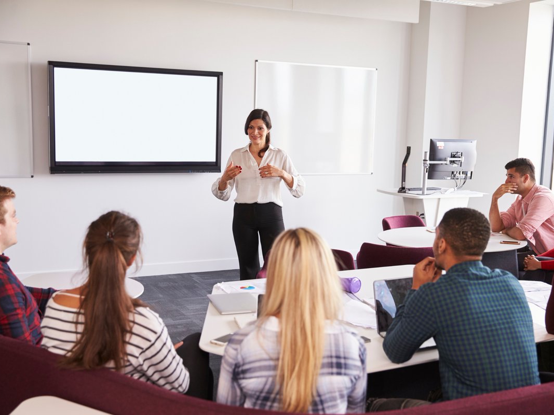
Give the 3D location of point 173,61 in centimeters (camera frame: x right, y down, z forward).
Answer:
(-107, -150, 561)

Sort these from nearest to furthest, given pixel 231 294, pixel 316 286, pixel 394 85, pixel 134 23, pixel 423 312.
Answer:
pixel 316 286
pixel 423 312
pixel 231 294
pixel 134 23
pixel 394 85

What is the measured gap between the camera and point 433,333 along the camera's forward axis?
1855 mm

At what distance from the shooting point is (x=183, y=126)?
224 inches

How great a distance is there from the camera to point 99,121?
211 inches

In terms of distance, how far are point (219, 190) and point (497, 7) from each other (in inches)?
164

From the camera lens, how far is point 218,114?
5.77 m

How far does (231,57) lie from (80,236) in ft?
7.97

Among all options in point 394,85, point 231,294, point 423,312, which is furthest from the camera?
point 394,85

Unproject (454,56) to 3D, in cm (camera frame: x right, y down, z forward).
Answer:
(218, -185, 663)

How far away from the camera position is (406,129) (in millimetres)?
6841

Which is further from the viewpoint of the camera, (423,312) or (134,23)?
(134,23)

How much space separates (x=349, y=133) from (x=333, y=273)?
507cm

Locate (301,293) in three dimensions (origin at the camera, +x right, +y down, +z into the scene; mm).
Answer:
(70, 244, 1530)

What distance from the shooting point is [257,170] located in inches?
171

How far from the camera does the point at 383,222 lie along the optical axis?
16.0ft

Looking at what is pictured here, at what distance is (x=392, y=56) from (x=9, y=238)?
5.38 meters

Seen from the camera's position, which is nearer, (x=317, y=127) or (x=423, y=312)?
(x=423, y=312)

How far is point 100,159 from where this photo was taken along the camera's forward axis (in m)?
5.41

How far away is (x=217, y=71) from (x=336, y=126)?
5.14 feet

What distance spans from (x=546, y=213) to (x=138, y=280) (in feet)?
12.7

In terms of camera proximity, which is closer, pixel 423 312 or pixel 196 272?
pixel 423 312

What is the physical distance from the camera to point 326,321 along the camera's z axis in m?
1.59
